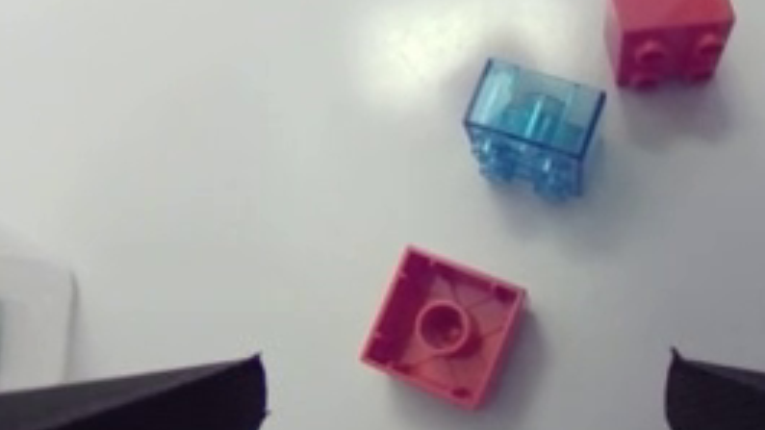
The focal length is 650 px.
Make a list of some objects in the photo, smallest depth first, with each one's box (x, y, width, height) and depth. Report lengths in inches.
translucent blue toy block: [465, 58, 141, 144], 6.2 in
red toy block: [361, 248, 164, 162], 6.4 in

